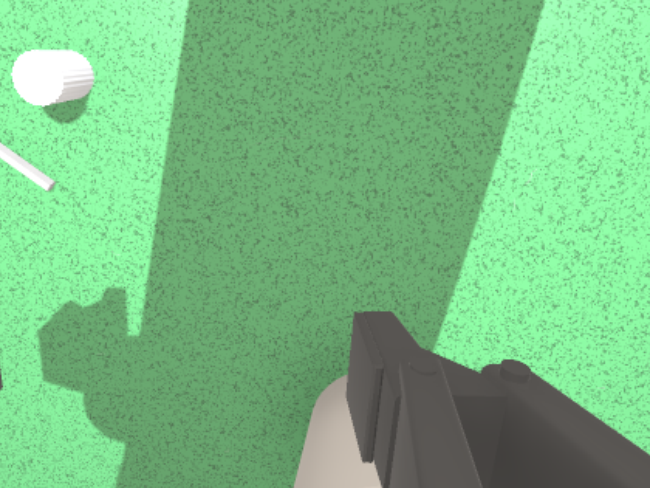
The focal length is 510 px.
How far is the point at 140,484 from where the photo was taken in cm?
27.8

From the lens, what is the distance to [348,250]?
0.757 feet

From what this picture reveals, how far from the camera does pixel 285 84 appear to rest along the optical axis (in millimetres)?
204

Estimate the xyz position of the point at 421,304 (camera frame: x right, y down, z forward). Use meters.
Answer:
(0.043, 0.027, 0.241)

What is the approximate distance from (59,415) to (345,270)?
0.563ft

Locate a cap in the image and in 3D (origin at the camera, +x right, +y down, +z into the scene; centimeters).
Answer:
(51,76), at (-10.1, -6.2, 17.4)

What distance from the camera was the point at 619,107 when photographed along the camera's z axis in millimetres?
212

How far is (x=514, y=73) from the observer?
8.09 inches

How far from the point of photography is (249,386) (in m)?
0.26

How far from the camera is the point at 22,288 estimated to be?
23.4cm

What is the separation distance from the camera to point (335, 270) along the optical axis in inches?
9.21

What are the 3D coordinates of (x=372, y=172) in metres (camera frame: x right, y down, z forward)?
(0.019, -0.031, 0.218)
